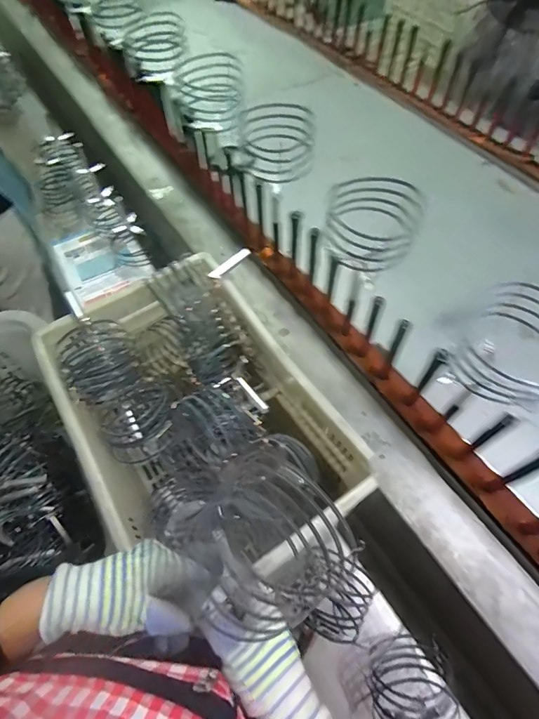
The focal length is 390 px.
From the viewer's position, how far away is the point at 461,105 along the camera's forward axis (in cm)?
101.8

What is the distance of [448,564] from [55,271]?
3.663 feet

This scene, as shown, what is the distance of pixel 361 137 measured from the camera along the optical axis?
1.19 metres

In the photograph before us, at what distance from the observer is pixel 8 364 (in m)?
0.87

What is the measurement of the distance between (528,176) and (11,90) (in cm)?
187.3

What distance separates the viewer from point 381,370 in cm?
62.8

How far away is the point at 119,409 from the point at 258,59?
57.13 inches

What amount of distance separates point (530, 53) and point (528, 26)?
3.26 inches

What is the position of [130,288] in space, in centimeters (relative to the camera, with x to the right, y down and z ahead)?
(-23.2, -11.8, 66.0)

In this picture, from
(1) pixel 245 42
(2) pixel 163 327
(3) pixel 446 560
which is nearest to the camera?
(3) pixel 446 560

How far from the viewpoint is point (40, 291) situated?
1.13m

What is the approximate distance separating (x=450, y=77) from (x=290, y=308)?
0.80 metres

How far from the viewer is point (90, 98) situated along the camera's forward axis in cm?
116.0

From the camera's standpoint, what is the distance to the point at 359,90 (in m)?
1.16

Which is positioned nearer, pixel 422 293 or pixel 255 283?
pixel 255 283

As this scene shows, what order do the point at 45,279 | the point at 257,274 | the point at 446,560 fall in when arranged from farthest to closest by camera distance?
the point at 45,279, the point at 257,274, the point at 446,560

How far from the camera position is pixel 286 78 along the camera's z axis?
5.027 feet

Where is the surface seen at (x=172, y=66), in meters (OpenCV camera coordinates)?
(-0.186, -0.565, 0.760)

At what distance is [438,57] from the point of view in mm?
1021

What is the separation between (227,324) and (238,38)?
1.33 m

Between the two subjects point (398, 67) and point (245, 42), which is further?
point (245, 42)

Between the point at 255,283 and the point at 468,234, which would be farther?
the point at 468,234

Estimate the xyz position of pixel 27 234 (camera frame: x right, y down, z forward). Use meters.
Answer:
(-0.611, -0.317, 0.996)
